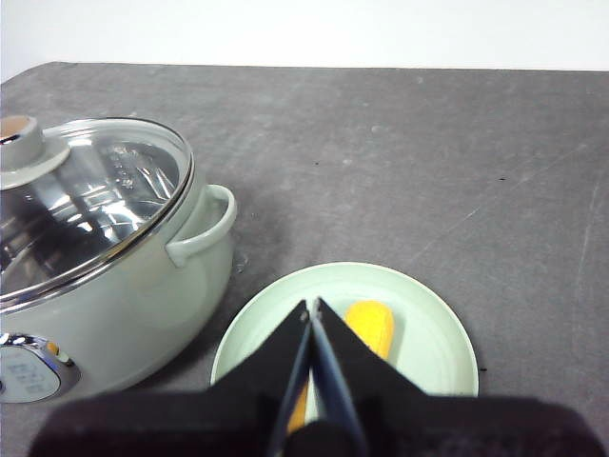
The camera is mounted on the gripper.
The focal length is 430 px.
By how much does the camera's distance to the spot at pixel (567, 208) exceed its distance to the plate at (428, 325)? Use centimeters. Depth difference is 9 cm.
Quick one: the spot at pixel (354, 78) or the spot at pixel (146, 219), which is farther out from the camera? The spot at pixel (354, 78) is the more distant one.
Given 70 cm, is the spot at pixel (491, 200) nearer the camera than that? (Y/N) Y
